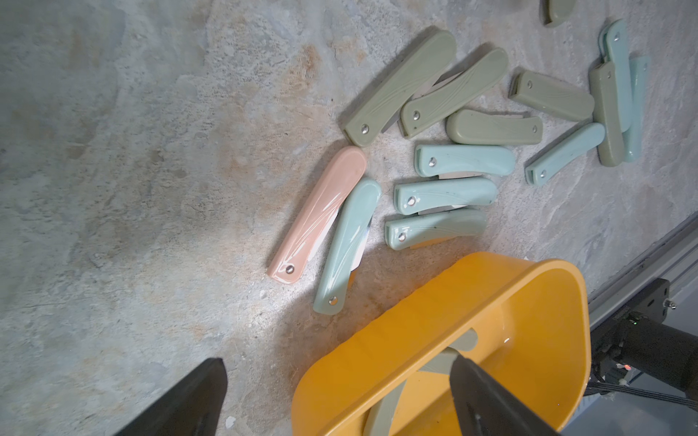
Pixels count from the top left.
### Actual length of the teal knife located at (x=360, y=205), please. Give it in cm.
close to 9.4 centimeters

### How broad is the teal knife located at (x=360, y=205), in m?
Close to 0.024 meters.

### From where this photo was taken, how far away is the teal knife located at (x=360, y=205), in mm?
The depth is 167 millimeters.

